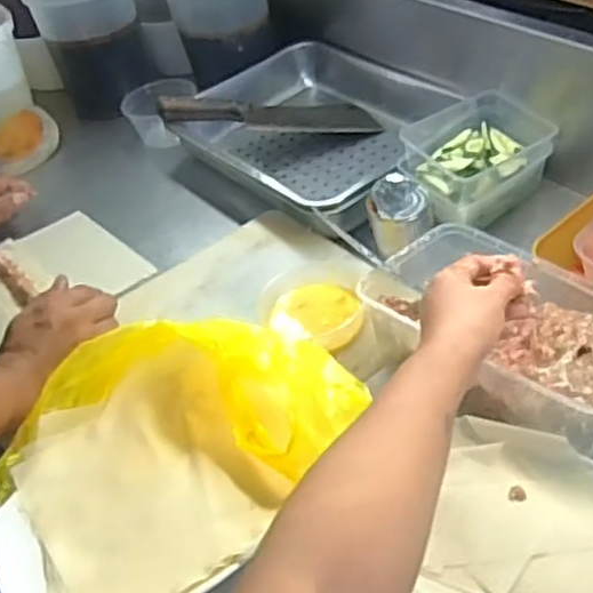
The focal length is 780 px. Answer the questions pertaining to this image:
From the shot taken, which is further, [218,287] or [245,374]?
[218,287]

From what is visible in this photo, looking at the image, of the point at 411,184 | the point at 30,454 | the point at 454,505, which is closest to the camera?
the point at 454,505

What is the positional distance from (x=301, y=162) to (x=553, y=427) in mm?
579

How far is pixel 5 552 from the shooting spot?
26.04 inches

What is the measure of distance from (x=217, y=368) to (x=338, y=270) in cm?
26.3

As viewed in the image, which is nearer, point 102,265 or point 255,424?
point 255,424

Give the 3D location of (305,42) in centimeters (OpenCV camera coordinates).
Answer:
(1.4, -41.2, 123.9)

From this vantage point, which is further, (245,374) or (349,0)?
(349,0)

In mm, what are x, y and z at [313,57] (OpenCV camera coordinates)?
(27, -392, 1251)

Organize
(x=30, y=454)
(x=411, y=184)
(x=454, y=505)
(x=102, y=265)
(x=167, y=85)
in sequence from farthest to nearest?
(x=167, y=85), (x=102, y=265), (x=411, y=184), (x=30, y=454), (x=454, y=505)

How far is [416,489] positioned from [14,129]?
1010 millimetres

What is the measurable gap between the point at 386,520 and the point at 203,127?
86.9 cm

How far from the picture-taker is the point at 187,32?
1.23 metres

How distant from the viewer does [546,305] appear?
0.72 m

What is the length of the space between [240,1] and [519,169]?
57.6 centimetres

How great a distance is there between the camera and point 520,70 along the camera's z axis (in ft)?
3.28

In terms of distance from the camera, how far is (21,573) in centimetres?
64.6

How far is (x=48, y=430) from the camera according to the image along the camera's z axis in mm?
728

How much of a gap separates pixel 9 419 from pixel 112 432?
0.288ft

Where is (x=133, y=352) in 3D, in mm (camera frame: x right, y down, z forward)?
(-144, 48, 727)

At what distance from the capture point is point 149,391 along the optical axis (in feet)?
2.48

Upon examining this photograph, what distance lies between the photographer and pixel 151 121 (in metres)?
1.21

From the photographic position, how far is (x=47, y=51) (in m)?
1.32
